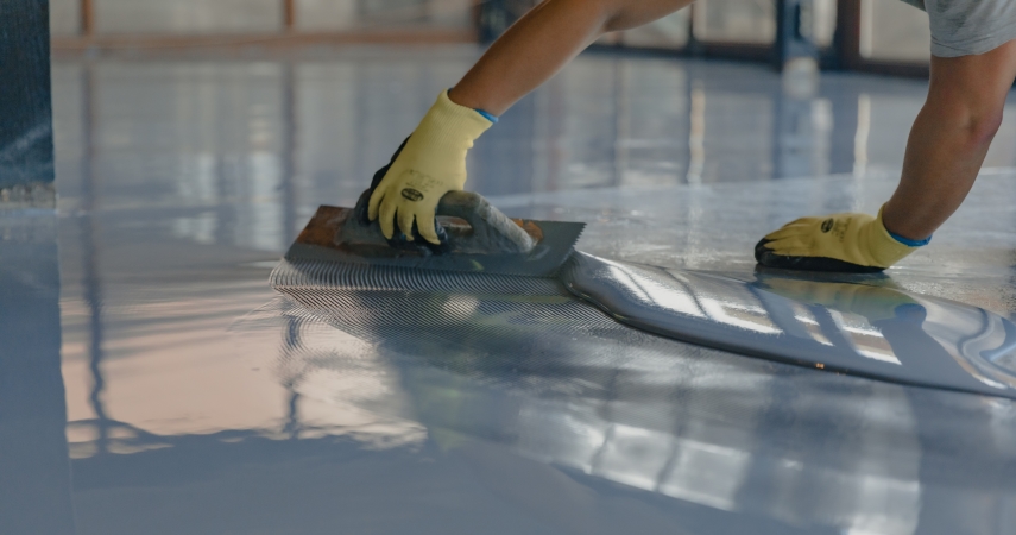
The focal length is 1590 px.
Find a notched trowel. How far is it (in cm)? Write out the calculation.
Pixel: (456, 233)
Opposite edges: (297, 238), (573, 243)
Size in the image = sqrt((573 - 297)**2 + (243 - 238)**2) = 276 px
Real size ~ 26.6 cm
Distance from the camera = focal length * real size / size in the image = 1590 * 26.6 / 276 = 153.2 cm
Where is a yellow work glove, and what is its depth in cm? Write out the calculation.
Pixel: (833, 245)
Opposite edges: (755, 246), (916, 246)
Size in the image = 916 - 755 = 161 px
Real size ~ 16.1 cm
Distance from the camera = focal length * real size / size in the image = 1590 * 16.1 / 161 = 159.0 cm
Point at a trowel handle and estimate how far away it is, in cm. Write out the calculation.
Pixel: (485, 224)
Opposite edges: (443, 196), (528, 251)
Size in the image = sqrt((528 - 443)**2 + (251 - 196)**2) = 101 px
Real size ~ 9.6 cm
Distance from the camera = focal length * real size / size in the image = 1590 * 9.6 / 101 = 151.1 cm
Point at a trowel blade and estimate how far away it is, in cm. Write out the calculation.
Pixel: (471, 263)
Opposite edges: (292, 244), (570, 253)
Size in the image = sqrt((570 - 292)**2 + (253 - 244)**2) = 278 px
Real size ~ 26.9 cm
Distance from the camera = focal length * real size / size in the image = 1590 * 26.9 / 278 = 153.9 cm
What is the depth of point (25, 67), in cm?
179.4
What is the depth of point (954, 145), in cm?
148.8
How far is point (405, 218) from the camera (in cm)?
151.1
